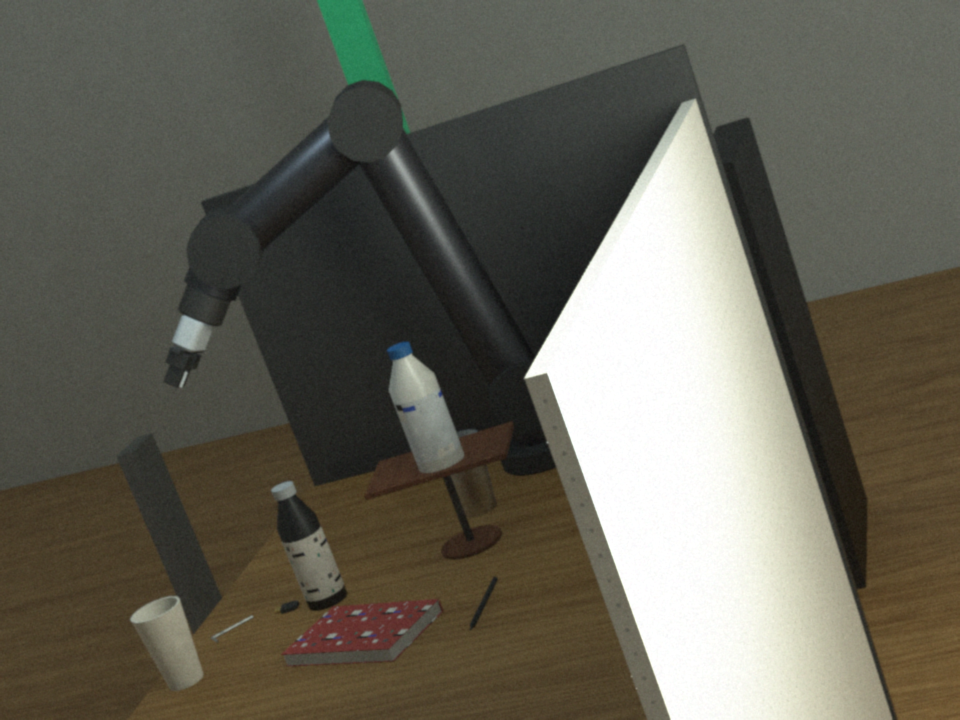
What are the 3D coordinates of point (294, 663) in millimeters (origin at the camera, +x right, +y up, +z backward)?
(-229, -375, -2051)

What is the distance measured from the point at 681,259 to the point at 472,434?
1.406 feet

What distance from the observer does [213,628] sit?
2273 mm

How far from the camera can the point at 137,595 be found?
494.1cm

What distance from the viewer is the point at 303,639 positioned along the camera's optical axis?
81.68 inches

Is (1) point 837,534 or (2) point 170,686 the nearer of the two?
(2) point 170,686

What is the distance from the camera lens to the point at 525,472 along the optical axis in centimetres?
241.4

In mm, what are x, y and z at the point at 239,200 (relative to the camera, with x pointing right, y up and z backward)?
(-342, 227, -2361)

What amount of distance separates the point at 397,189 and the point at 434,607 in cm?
61.3

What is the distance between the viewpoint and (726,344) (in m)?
2.114

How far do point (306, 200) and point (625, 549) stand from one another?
3.533 feet

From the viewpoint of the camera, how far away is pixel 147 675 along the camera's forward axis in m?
4.303

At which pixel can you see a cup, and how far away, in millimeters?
[169, 641], 2083 millimeters

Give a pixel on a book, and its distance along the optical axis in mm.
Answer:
[363,633], 2026 mm

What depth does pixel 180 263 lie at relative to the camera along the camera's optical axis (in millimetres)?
6135

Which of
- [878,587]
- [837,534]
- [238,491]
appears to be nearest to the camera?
[837,534]

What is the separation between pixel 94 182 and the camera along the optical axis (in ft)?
20.110

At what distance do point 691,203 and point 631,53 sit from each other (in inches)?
128.32

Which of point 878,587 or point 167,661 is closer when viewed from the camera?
point 167,661
